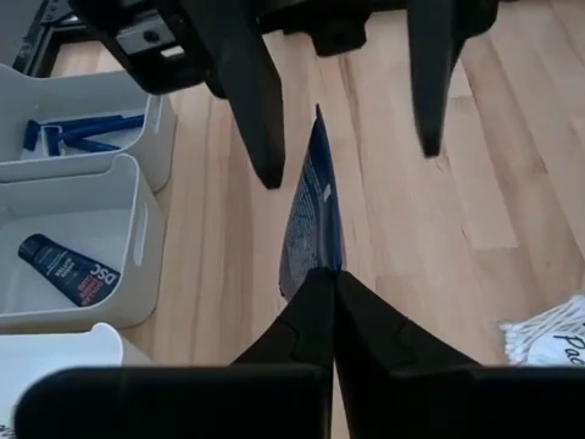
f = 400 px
the spot at pixel (569, 149) distance to camera: 400 millimeters
camera depth of the spot at pixel (230, 149): 436 millimeters
nearer item, the spot at pixel (156, 82) vs the spot at pixel (198, 103): the spot at pixel (156, 82)
